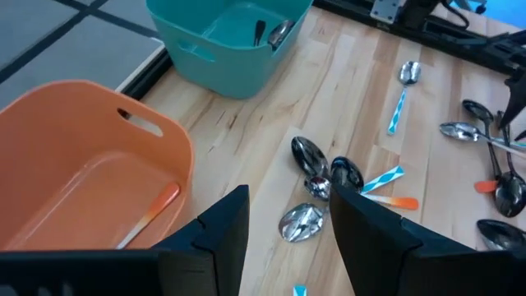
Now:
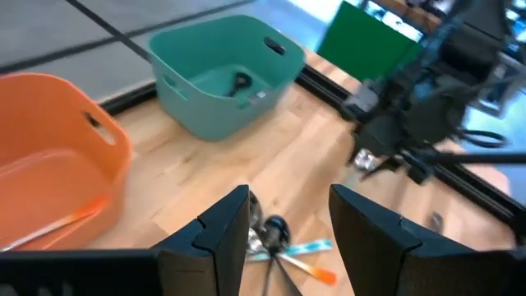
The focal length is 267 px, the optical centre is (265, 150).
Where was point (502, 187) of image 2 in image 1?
out of view
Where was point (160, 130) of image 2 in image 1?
[191, 102]
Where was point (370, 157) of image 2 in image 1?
[414, 66]
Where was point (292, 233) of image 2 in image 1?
[361, 168]
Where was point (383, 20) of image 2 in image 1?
out of view
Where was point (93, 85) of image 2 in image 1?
[86, 72]
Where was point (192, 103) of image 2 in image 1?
[220, 63]
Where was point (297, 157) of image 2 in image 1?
[339, 89]
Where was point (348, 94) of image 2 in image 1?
[373, 1]
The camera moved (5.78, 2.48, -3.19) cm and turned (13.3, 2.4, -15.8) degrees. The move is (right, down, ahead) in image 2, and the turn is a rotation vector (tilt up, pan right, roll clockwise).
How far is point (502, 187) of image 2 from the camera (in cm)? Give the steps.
Same point in image 1: out of view, so can't triangulate
Depth ≈ 62.2 cm
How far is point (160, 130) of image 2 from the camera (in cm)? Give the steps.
Same point in image 1: (191, 102)
Lens distortion: small
Corrected for the turn = (191, 102) rotated by (-13.3, -2.4, 15.8) degrees = (188, 144)
Parallax in x = 188 - 160 = 28 px
Pixels from centre = 188 - 265 = -77 px
Depth = (focal length * move right - pixels from centre * move ahead) / parallax = (267 * 5.78 - (-77) * (-3.19)) / 28 = (1543.26 - 245.63) / 28 = 1297.63 / 28 = 46.3 cm
